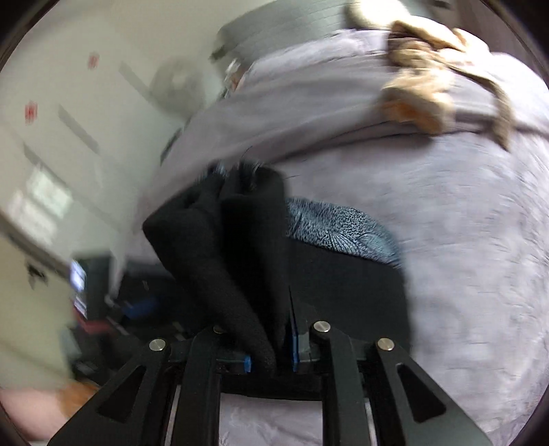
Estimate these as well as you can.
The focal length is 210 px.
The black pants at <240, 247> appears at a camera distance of 7 centimetres.
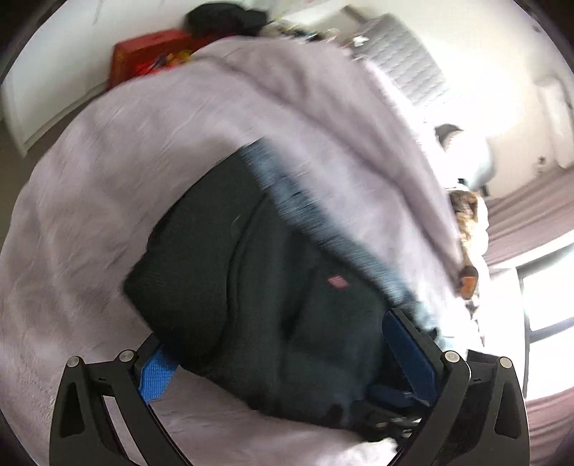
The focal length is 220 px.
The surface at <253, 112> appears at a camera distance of 20 centimetres.
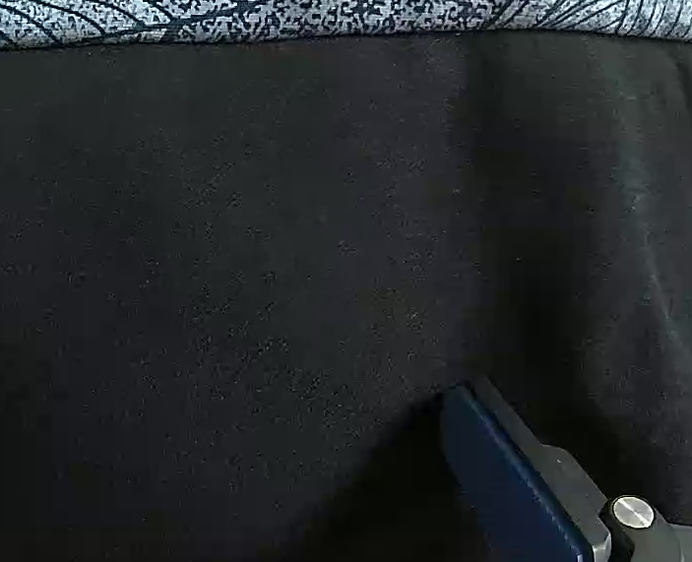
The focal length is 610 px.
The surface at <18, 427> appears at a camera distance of 9 centimetres.
